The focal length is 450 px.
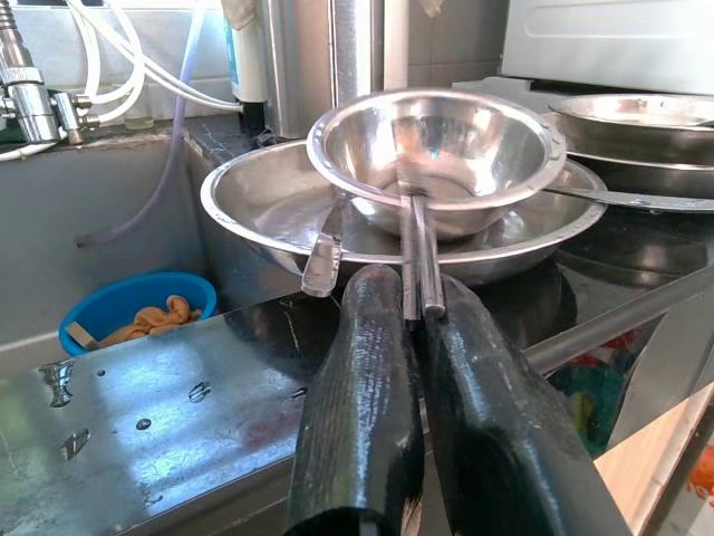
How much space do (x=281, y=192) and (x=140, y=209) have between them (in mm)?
352

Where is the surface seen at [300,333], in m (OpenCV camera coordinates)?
(-0.019, 0.026, 0.163)

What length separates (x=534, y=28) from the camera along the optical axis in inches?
20.91

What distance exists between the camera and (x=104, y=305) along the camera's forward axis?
20.69 inches

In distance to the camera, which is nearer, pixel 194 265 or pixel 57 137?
pixel 57 137

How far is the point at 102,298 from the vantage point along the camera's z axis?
1.724 feet

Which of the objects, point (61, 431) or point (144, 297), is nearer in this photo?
point (61, 431)

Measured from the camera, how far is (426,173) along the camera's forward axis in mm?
231

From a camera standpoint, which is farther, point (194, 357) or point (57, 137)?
point (57, 137)

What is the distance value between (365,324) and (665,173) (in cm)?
24.7

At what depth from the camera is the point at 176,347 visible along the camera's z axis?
0.515ft

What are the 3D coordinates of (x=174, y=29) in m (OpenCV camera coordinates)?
(-0.204, -0.265, 0.506)

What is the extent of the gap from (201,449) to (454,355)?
0.08 m

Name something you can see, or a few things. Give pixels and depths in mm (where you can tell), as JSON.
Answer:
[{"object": "utensil", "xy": [412, 225]}, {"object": "small steel bowl", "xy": [469, 140], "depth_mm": 224}]

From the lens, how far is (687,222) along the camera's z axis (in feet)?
0.81

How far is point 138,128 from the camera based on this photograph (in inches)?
20.38

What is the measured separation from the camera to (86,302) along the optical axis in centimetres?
51.6

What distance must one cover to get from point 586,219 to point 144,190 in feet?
1.63
